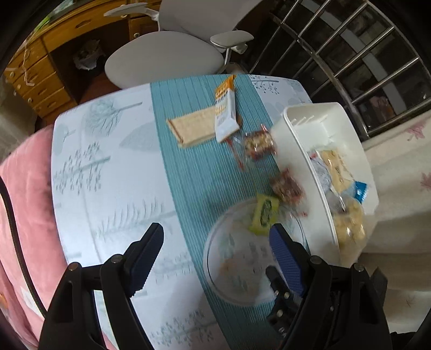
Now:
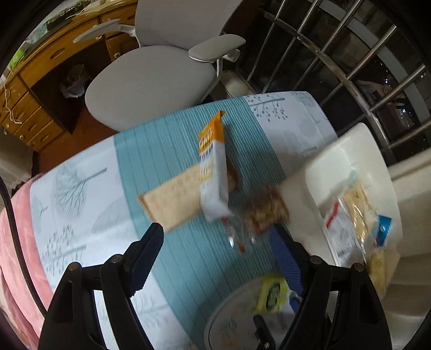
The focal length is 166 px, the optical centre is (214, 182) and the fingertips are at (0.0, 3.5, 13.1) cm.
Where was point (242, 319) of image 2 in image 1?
[239, 237]
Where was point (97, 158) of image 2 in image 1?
[133, 95]
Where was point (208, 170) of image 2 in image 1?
[222, 106]
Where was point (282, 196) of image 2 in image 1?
[272, 135]
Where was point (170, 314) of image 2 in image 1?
[175, 222]
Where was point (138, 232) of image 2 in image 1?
[162, 146]
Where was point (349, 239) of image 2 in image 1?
[325, 176]
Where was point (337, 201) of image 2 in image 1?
[315, 153]
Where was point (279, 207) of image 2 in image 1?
[269, 139]
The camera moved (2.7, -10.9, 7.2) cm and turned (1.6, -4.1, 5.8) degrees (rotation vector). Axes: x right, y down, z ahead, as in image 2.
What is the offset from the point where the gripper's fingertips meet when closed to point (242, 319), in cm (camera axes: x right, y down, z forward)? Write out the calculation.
Match in image 1: (239, 237)
Lens distortion: too large to triangulate
Depth ≈ 17.8 cm
Right of the camera ≈ 4.1 cm
Down from the camera ≈ 19.9 cm
From the fingertips = (right, down, depth) - fingertips = (4.1, 19.9, 17.8) - (0.0, 3.5, 13.1) = (4.1, 16.4, 4.7) cm
Would closing now pinch that exact spot? no
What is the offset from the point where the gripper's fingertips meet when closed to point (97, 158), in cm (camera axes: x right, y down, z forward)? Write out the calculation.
Match in image 1: (133, 95)
Lens distortion: too large to triangulate
Depth ≈ 20.6 cm
Right of the camera ≈ -18.0 cm
Down from the camera ≈ -3.7 cm
From the fingertips = (right, down, depth) - fingertips = (-18.0, -3.7, 20.6) - (0.0, 3.5, 13.1) = (-18.0, -7.2, 7.5) cm
Would closing now pinch that exact spot? no
